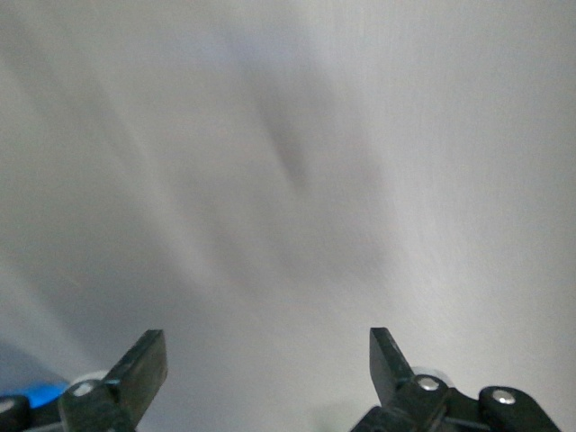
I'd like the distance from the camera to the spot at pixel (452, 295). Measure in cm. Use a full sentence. Looking through the camera, the spot at pixel (452, 295) is about 24.0 cm away.
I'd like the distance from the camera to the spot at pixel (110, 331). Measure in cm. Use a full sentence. Looking through the camera, the spot at pixel (110, 331) is about 28.0 cm away.
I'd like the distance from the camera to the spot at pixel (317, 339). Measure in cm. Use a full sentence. Looking through the camera, the spot at pixel (317, 339) is about 26.7 cm away.
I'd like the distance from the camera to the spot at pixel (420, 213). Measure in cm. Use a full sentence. Looking through the camera, the spot at pixel (420, 213) is about 21.5 cm away.
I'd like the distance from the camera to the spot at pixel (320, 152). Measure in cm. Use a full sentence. Looking through the camera, the spot at pixel (320, 152) is about 20.2 cm away.
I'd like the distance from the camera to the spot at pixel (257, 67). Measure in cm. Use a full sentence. Looking through the camera, the spot at pixel (257, 67) is about 18.5 cm away.
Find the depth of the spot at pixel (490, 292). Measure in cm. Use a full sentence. The estimated depth of the spot at pixel (490, 292) from the camera is 23.6 cm.
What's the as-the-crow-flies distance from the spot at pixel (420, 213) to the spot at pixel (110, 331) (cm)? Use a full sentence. The 3D distance between the spot at pixel (420, 213) and the spot at pixel (110, 331) comes to 25.3 cm.
